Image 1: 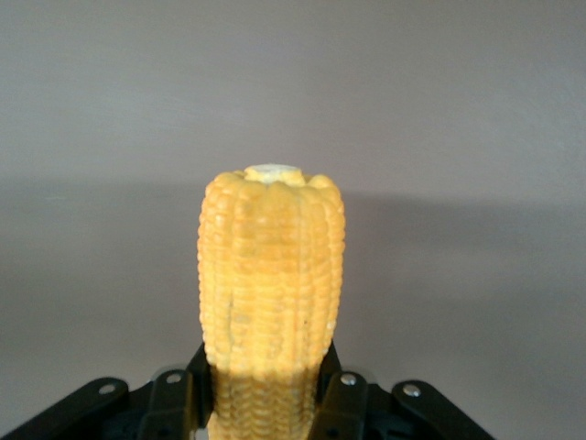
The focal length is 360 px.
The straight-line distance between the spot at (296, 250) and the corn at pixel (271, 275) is 0.4 inches.
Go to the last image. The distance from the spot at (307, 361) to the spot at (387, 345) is 6.3 inches.
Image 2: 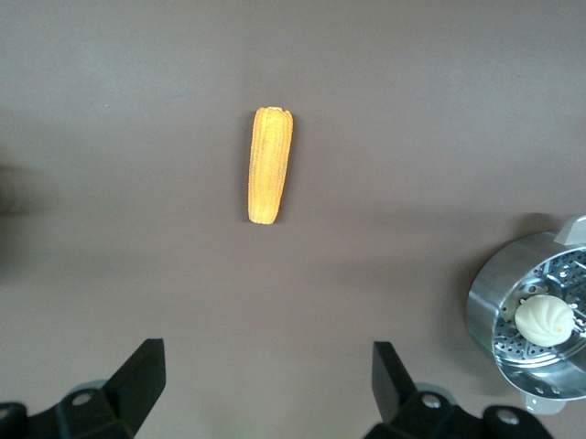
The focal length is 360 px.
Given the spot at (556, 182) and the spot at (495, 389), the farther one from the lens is the spot at (495, 389).
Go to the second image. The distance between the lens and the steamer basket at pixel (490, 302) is 19.5 inches.
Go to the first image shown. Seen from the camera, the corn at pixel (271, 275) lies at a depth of 4.1 inches.
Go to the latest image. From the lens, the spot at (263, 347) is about 22.4 inches away.
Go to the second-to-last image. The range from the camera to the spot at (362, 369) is 10.0 inches.
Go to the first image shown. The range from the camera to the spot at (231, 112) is 9.3 inches.
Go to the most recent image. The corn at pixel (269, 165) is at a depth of 17.9 inches.
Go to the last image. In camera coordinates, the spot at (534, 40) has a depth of 18.4 inches.
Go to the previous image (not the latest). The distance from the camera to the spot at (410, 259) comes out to 9.6 inches.
